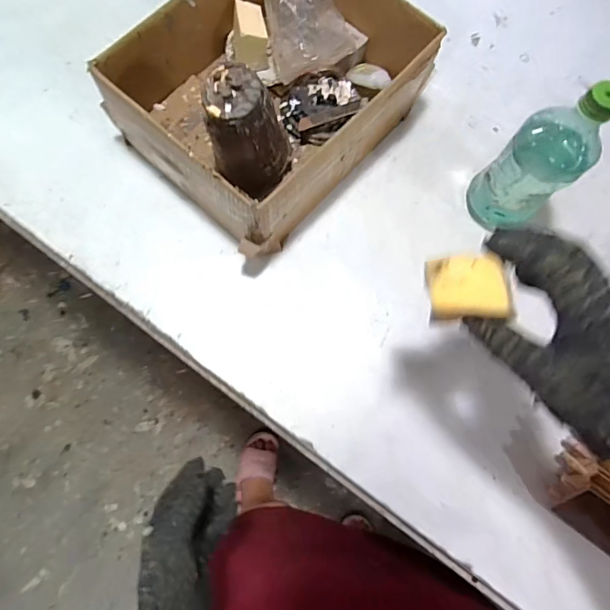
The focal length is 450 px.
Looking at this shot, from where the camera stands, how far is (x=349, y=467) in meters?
0.502

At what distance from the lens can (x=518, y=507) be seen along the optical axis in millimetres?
504

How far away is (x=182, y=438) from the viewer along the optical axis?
50.36 inches

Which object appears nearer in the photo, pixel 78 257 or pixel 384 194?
pixel 78 257

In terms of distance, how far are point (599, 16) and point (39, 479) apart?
5.225 feet

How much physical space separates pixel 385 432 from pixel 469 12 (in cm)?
62.9

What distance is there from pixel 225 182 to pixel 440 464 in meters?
0.371

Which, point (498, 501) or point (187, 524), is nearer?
point (187, 524)

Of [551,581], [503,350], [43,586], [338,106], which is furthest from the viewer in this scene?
[43,586]

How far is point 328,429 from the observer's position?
50.8 cm

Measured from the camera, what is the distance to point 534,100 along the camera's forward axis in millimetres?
632

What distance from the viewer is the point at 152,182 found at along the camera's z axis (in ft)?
1.833

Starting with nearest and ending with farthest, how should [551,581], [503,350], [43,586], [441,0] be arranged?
[503,350] → [551,581] → [441,0] → [43,586]

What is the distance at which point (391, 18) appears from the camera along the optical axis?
529 millimetres

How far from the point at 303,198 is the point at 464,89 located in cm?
32.2

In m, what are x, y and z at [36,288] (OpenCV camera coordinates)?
(-0.815, -0.053, 1.337)

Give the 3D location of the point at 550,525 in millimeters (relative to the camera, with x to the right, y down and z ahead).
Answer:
(252, 226, 503)

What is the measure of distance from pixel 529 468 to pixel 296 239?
0.361 meters

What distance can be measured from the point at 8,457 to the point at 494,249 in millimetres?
1401

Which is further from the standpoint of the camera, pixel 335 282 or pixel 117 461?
pixel 117 461

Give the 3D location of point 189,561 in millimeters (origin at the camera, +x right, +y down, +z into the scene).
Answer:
(-106, 231, 426)

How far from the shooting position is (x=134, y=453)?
1267 millimetres

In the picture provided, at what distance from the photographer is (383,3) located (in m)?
0.521
